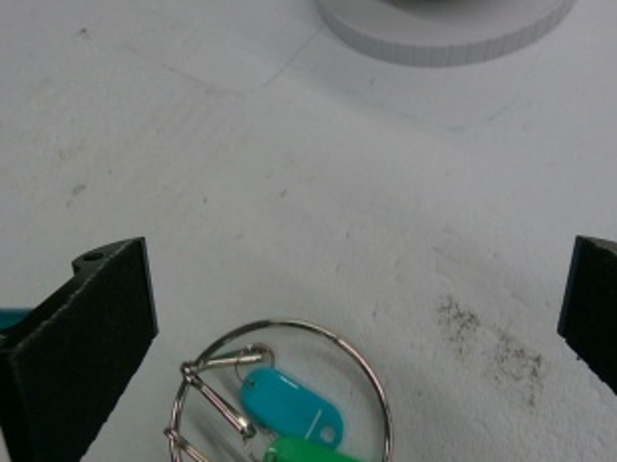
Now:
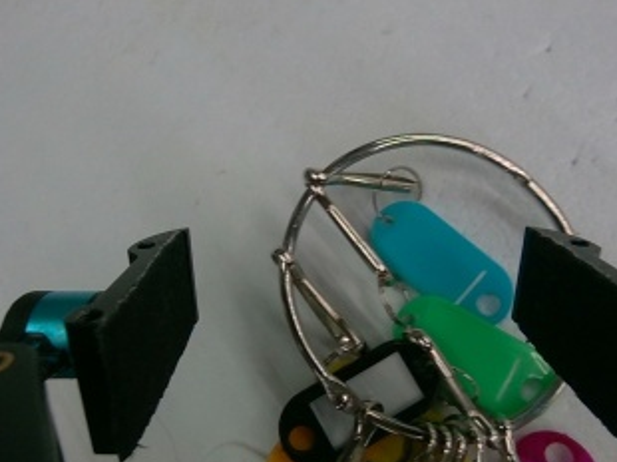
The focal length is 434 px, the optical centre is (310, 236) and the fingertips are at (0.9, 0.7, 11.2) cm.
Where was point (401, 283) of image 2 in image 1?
[266, 429]
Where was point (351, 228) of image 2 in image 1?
[218, 400]
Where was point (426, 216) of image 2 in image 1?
[276, 375]
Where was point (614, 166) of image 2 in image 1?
[398, 313]
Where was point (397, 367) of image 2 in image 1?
out of view
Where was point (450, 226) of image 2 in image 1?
[296, 378]
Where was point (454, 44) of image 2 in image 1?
[285, 240]
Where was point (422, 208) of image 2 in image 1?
[274, 369]
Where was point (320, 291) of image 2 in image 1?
[201, 452]
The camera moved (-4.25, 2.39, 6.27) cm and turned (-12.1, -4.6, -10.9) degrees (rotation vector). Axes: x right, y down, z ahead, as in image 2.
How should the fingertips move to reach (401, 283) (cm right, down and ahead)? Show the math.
In image 1: (266, 429)
Lens distortion: small
Without the rotation = (266, 429) rotated by (12.1, 4.6, 10.9) degrees = (278, 319)
Disparity in x = 278 − 401 = -123 px
Pixels from centre = 278 − 310 = -32 px
Depth = (focal length × move right − pixels from centre × move ahead) ÷ disparity = (434 × (-4.25) − (-32) × 6.27) ÷ (-123) = (-1844.5 − (-200.64)) ÷ (-123) = -1643.86 ÷ (-123) = 13.4 cm
Right of the camera = (x − centre x) × depth ÷ focal length = (401 − 310) × 13.4 ÷ 434 = 2.8 cm
Down from the camera = (y − centre y) × depth ÷ focal length = (283 − 236) × 13.4 ÷ 434 = 1.5 cm
From the fingertips = (right, down, depth) − fingertips = (2.8, 1.5, 13.4) − (0.9, 0.7, 11.2) = (1.9, 0.8, 2.2) cm
Is that point where the fingertips would close? no
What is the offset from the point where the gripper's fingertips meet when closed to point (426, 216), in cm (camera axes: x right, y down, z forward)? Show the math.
In image 1: (276, 375)
Lens distortion: small
Without the rotation = (276, 375) rotated by (12.1, 4.6, 10.9) degrees = (296, 274)
Disparity in x = 296 − 426 = -130 px
Pixels from centre = 296 − 310 = -14 px
Depth = (focal length × move right − pixels from centre × move ahead) ÷ disparity = (434 × (-4.25) − (-14) × 6.27) ÷ (-130) = (-1844.5 − (-87.78)) ÷ (-130) = -1756.72 ÷ (-130) = 13.5 cm
Right of the camera = (x − centre x) × depth ÷ focal length = (426 − 310) × 13.5 ÷ 434 = 3.6 cm
Down from the camera = (y − centre y) × depth ÷ focal length = (216 − 236) × 13.5 ÷ 434 = -0.6 cm
From the fingertips = (right, down, depth) − fingertips = (3.6, -0.6, 13.5) − (0.9, 0.7, 11.2) = (2.7, -1.3, 2.3) cm
Is that point where the fingertips would close? no
